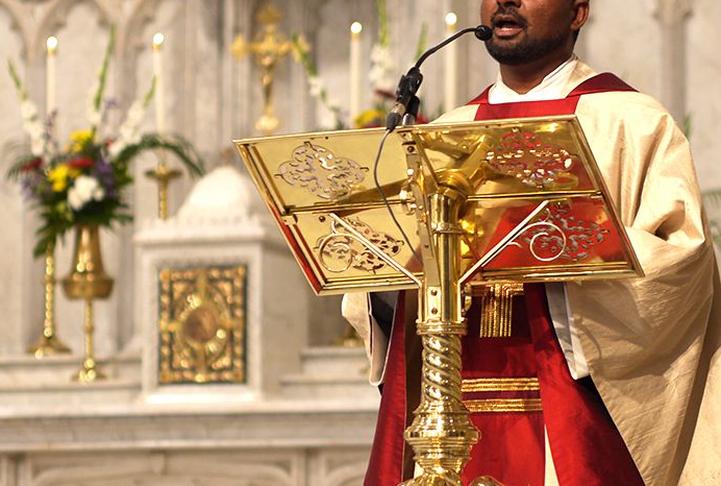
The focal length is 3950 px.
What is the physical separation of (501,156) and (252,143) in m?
0.45

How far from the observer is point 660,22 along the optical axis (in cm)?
1711

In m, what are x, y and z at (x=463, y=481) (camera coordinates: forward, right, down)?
(7.14, 0.19, 0.43)

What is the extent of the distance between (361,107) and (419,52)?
459 mm

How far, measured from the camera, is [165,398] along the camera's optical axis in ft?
48.9

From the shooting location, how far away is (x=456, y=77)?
16.8 meters

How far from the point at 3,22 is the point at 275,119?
235 cm

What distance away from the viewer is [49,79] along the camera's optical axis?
1656cm

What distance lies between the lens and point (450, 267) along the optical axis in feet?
22.3

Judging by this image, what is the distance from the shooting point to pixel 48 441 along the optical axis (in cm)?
1482

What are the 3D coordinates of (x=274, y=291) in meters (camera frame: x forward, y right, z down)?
(15.21, -0.33, 0.19)

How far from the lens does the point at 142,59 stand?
18426 mm

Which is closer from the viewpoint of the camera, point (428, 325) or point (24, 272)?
point (428, 325)

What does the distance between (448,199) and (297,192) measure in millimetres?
377

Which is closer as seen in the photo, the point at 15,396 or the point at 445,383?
the point at 445,383

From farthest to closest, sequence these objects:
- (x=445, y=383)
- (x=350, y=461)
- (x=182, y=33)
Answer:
(x=182, y=33)
(x=350, y=461)
(x=445, y=383)

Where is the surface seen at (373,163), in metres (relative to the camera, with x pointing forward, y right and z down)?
(6.94, 0.02, -0.14)

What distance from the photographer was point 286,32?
17778mm

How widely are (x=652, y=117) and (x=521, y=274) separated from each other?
806mm

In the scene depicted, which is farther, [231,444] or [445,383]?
[231,444]

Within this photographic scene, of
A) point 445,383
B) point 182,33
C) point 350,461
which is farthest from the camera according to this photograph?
point 182,33

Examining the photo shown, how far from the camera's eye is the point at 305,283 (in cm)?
1593

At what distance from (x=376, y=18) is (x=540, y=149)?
36.1ft
